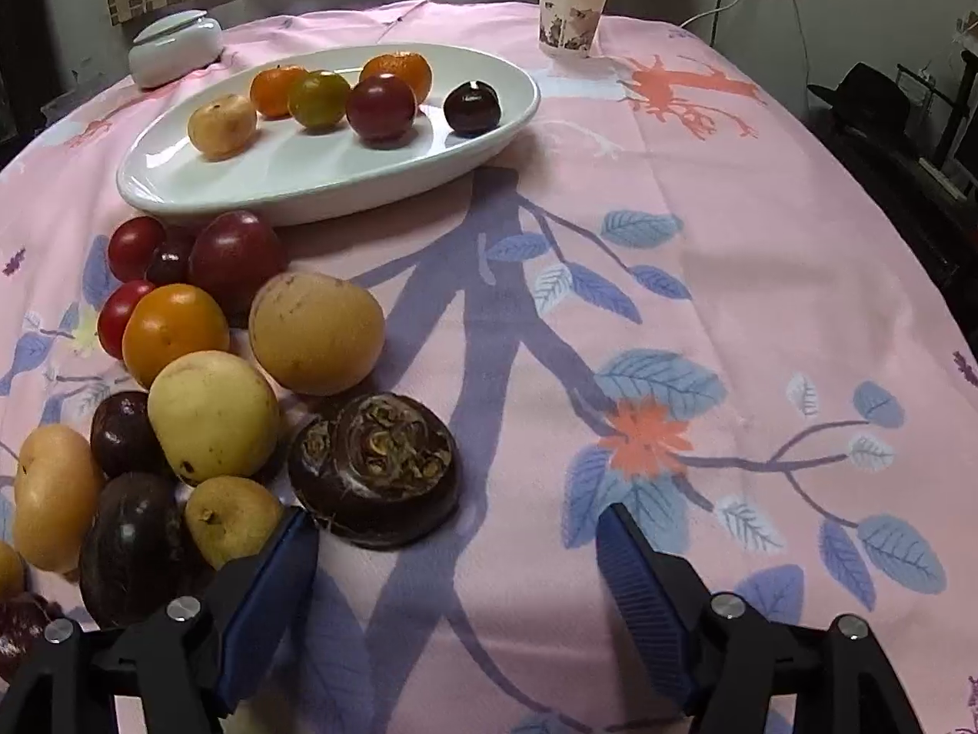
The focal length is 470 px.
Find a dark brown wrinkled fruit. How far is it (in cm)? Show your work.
Position in the image: (375, 472)
Opposite edges: (306, 508), (451, 436)
Apparent span = √((451 - 306)² + (508 - 436)²) = 162 px
Real span ≈ 4.0 cm
Distance from the camera = focal length · real span / apparent span = 470 · 4.0 / 162 = 11.6 cm
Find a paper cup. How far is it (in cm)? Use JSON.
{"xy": [571, 6], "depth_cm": 32.9}
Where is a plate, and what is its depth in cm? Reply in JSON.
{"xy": [298, 176], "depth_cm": 22.3}
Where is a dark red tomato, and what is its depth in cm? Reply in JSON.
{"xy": [114, 315], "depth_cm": 14.4}
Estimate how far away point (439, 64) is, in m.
0.291
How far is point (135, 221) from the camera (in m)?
0.176
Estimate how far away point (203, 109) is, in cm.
22.8
